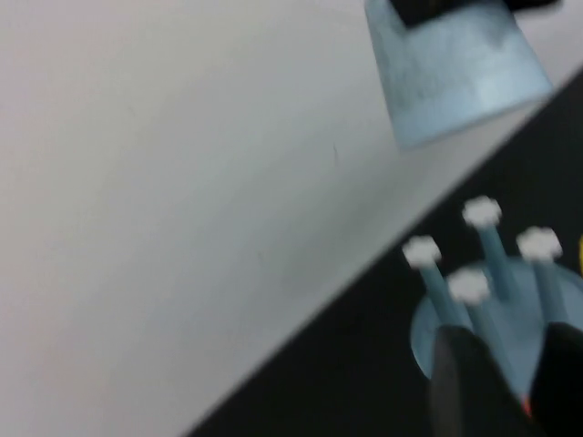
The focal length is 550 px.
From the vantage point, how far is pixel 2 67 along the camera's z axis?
44.8cm

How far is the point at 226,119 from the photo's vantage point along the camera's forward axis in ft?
1.890

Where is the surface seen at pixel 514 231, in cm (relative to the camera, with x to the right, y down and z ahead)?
(28.5, 0.9, 71.9)

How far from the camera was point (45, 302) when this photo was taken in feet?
1.717

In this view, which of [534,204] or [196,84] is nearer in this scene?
[196,84]

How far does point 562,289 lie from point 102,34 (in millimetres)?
536

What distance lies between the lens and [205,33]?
536mm

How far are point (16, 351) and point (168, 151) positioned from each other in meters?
0.236

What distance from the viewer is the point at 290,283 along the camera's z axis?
69.8 cm

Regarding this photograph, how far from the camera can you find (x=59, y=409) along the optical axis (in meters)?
0.563

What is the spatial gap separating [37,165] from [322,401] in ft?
1.278

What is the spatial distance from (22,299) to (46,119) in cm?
16.5

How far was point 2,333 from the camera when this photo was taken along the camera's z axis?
0.509 meters

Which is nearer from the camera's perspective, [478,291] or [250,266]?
[478,291]

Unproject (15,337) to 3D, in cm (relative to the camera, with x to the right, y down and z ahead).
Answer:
(-25.7, 10.5, 51.7)

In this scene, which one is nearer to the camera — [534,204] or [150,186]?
[150,186]

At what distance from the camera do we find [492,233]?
56.6 centimetres

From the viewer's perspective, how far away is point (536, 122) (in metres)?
0.880

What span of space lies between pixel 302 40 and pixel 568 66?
561 mm

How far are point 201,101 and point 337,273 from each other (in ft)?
1.007

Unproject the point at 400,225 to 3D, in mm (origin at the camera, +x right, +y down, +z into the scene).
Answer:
(152, 1, 790)
